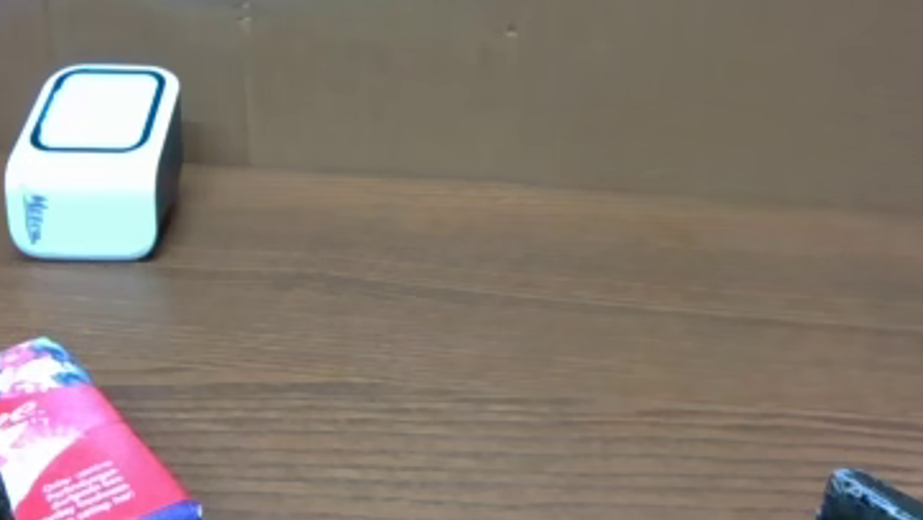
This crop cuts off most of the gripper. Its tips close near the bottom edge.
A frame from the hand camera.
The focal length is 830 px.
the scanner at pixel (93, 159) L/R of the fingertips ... left
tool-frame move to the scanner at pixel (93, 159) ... left by 19.1 cm / down by 10.6 cm / forward by 38.9 cm
